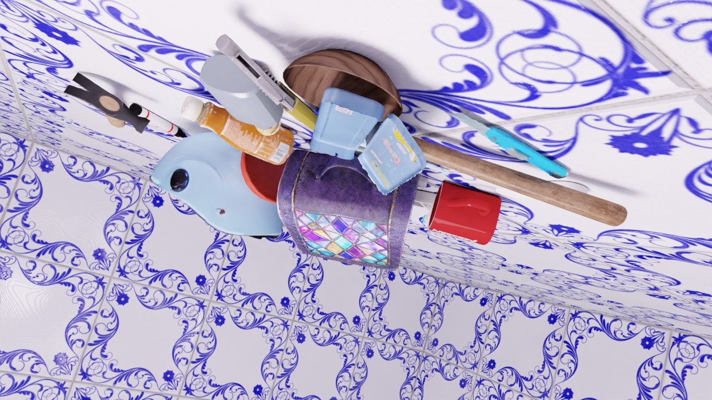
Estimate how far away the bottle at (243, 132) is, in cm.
75.7
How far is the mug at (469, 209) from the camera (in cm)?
82.1
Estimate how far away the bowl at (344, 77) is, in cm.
49.2
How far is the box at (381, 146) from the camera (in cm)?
56.6
